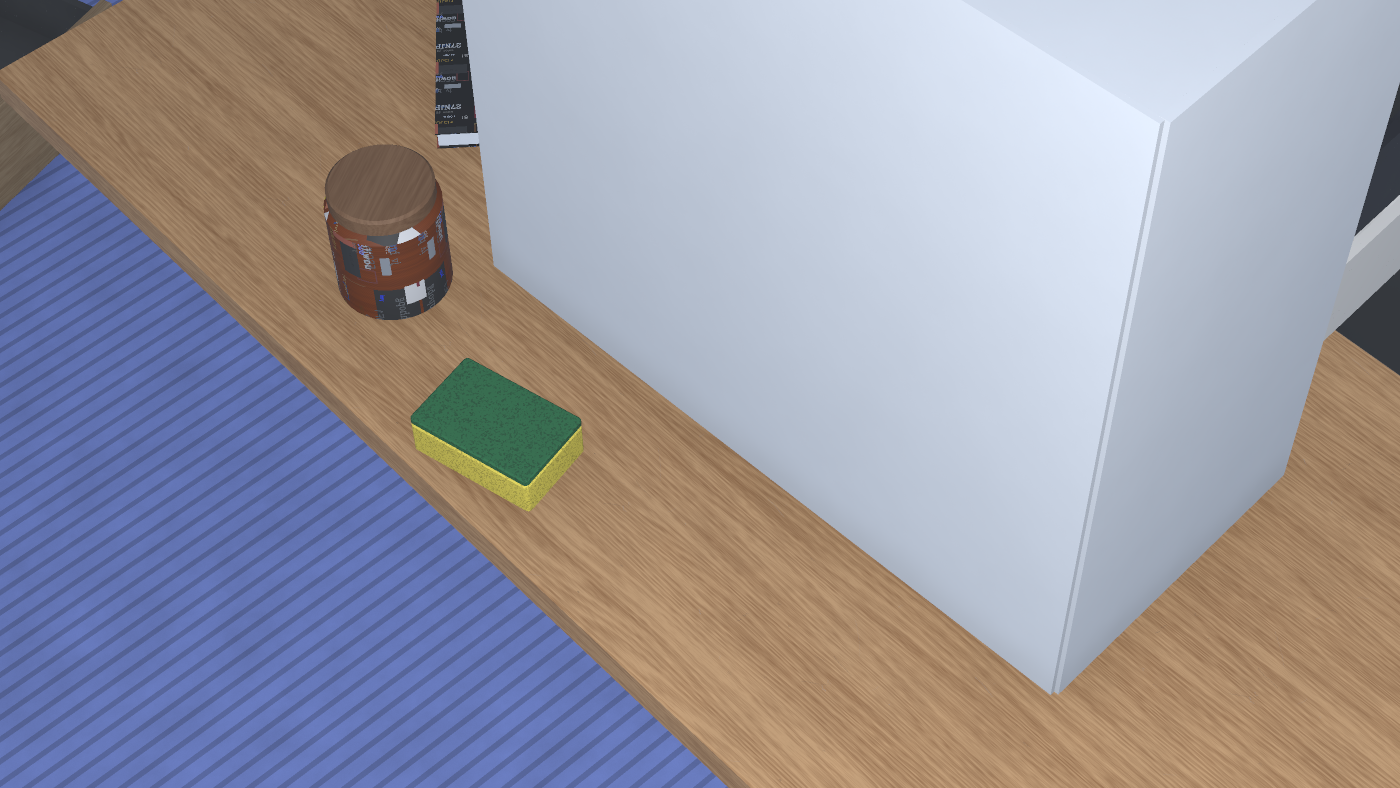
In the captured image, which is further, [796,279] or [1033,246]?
[796,279]

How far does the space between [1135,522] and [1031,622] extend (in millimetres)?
97

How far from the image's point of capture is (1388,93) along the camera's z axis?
52.69 inches

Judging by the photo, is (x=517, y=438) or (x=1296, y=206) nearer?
(x=1296, y=206)

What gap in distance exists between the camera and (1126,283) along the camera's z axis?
121.9 cm

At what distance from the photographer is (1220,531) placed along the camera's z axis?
159.0 cm

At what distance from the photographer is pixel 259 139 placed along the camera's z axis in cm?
183.0

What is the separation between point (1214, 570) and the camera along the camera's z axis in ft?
5.187

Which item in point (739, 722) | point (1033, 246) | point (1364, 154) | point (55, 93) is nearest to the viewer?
point (1033, 246)

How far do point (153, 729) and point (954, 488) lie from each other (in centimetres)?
106.8

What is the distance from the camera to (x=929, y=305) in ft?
4.470

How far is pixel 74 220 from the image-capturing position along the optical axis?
2.659 m

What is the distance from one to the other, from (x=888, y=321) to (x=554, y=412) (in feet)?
0.997

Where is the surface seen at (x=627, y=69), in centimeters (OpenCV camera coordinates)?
(-4.3, -19.2, 145.1)

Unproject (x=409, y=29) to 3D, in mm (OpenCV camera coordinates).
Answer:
(-225, -283, 1901)

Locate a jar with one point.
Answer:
(387, 232)

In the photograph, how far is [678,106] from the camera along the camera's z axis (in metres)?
1.433

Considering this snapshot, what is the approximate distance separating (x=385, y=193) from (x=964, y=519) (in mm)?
463
